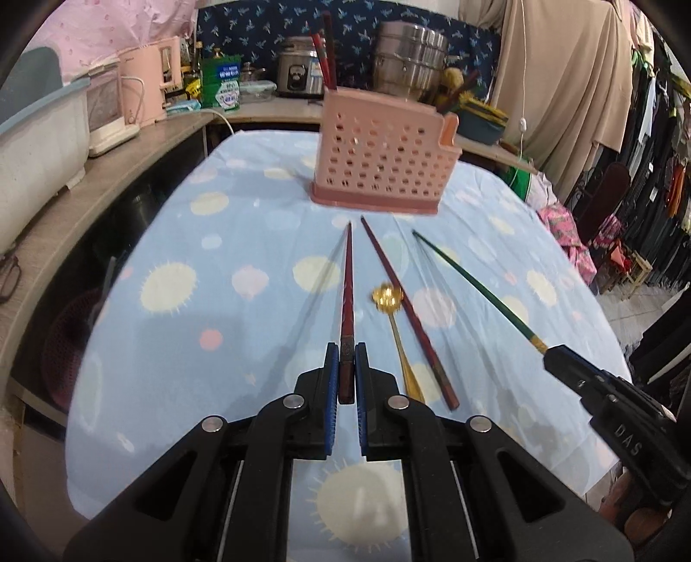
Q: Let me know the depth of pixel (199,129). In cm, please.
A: 55.8 cm.
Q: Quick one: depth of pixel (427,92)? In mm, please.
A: 755 mm.
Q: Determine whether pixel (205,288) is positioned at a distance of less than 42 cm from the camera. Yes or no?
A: Yes.
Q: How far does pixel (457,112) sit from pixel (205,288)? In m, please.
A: 0.933 m.
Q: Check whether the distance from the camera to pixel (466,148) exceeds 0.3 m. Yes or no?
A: Yes.
